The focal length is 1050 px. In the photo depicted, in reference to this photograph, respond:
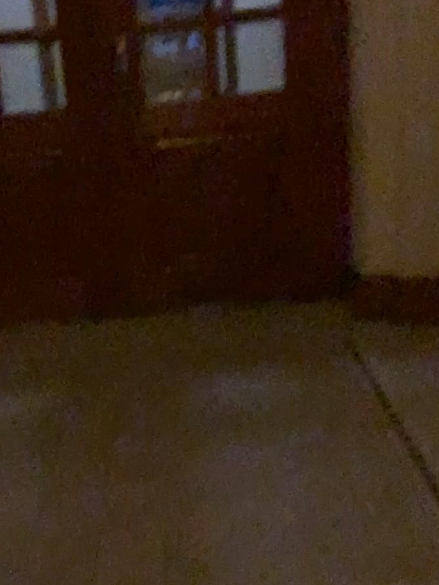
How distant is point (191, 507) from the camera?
324 cm

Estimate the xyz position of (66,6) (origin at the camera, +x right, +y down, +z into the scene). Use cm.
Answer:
(-73, -135, 513)

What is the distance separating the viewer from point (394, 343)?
4.76 m

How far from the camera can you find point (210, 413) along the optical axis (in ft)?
13.3

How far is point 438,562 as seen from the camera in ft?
9.29

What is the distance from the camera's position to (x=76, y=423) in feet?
13.2

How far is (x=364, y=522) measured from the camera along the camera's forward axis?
10.1 ft

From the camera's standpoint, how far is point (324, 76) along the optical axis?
519 cm

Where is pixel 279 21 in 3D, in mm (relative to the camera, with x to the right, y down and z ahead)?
(279, -1269, 5184)

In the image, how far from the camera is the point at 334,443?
3688mm

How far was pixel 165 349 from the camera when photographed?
16.2 ft
